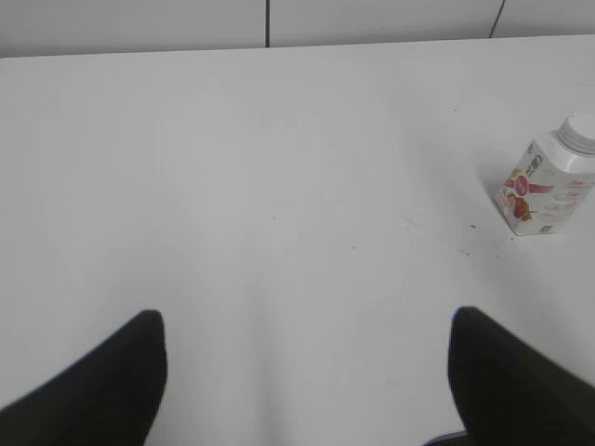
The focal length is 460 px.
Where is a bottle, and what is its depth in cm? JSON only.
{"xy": [544, 190], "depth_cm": 38.8}
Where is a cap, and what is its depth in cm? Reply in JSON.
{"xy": [577, 133], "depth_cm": 35.8}
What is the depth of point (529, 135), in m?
0.55
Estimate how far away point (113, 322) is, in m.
0.36
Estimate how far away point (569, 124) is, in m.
0.37
